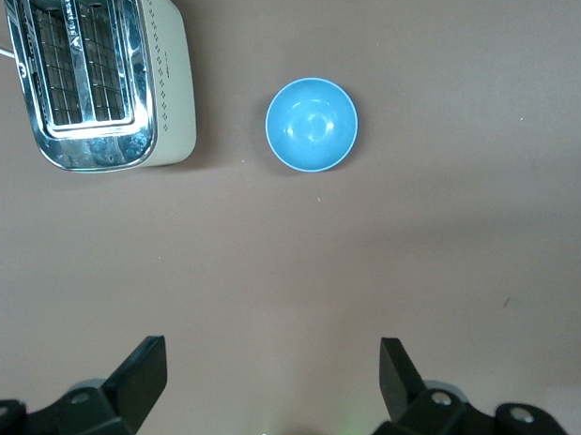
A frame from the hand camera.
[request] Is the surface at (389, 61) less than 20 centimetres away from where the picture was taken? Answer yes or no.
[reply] No
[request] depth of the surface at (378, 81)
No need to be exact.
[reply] 56 centimetres
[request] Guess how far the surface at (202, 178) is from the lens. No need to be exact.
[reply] 61 centimetres
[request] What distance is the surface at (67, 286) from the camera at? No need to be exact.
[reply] 66 centimetres
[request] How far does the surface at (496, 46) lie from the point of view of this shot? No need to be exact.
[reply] 54 centimetres
